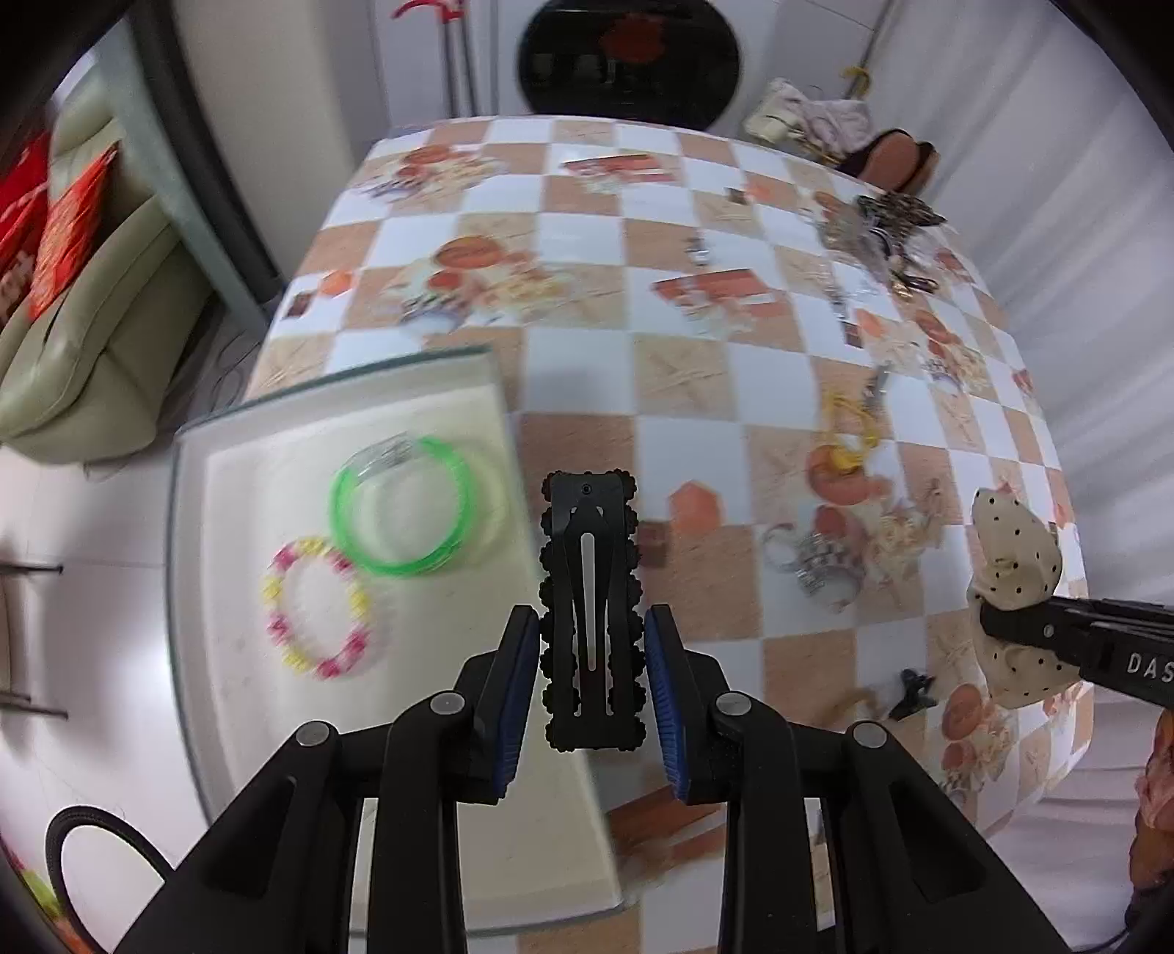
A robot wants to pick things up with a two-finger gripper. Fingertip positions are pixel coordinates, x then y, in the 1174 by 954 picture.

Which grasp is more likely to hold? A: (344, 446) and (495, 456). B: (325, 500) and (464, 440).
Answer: B

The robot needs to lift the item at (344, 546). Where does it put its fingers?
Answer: [[328, 504], [484, 524]]

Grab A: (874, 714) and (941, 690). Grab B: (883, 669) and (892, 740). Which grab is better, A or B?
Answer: A

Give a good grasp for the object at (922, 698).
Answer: [[905, 660], [911, 729]]

